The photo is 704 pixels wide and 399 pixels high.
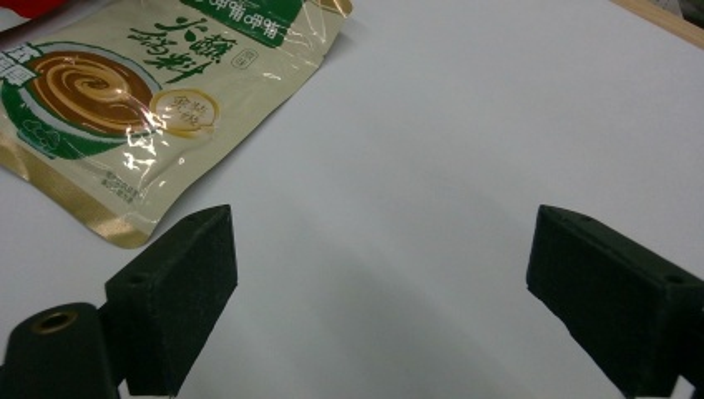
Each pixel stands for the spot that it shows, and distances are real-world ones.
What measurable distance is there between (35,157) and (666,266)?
8.19 inches

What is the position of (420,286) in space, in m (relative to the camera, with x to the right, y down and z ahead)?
(0.028, 0.035, 0.146)

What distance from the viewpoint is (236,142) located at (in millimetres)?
169

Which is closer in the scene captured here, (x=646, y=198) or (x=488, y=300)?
(x=488, y=300)

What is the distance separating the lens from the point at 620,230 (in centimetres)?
17.2

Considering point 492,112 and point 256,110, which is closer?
point 256,110

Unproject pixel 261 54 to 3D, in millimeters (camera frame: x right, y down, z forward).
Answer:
(-51, -82, 203)

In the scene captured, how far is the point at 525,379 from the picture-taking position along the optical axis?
0.433 feet

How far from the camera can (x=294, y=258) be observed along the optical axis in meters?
0.145

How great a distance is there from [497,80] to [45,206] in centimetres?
23.8

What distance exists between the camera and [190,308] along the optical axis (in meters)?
0.071

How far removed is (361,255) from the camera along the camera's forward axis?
15.0 centimetres

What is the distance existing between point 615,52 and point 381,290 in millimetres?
247

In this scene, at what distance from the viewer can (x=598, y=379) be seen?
0.135m

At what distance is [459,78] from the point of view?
21.7cm

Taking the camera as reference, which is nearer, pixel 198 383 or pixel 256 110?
pixel 198 383

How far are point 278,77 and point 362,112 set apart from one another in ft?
0.166
